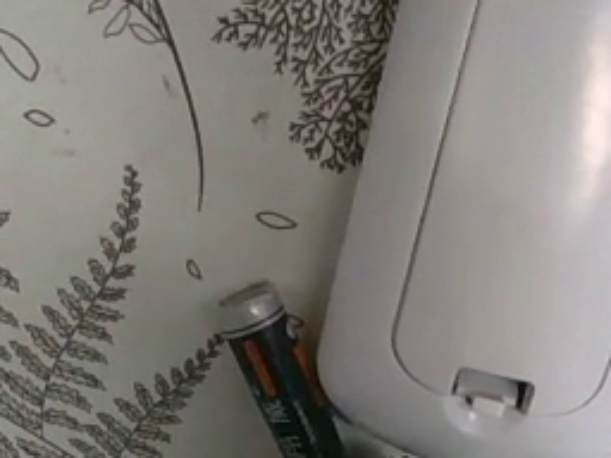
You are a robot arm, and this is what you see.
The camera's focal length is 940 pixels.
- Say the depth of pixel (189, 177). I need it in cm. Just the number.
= 13.9
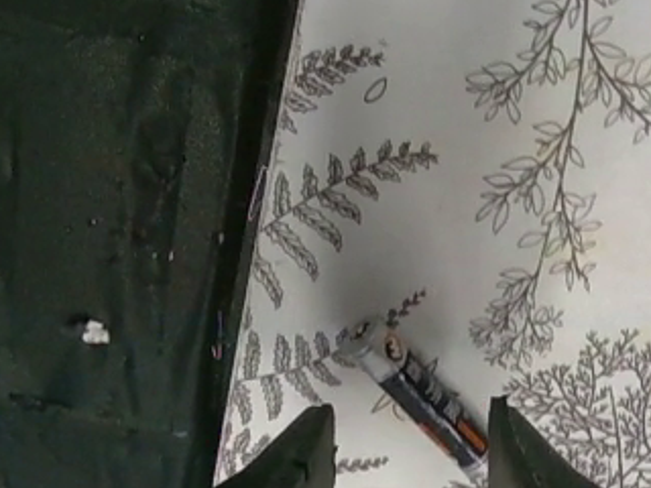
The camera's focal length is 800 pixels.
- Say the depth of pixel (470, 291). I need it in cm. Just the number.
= 15.6
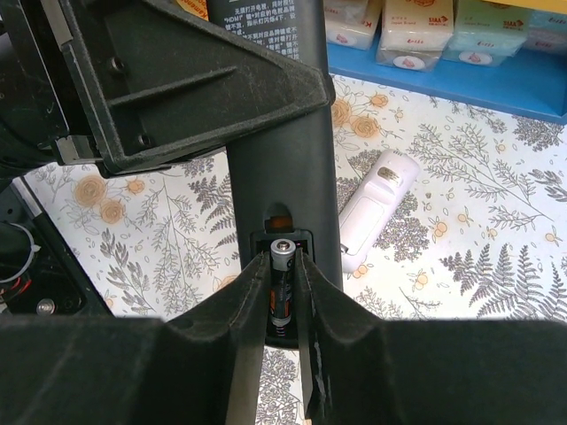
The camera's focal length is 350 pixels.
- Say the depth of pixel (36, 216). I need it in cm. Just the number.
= 40.5
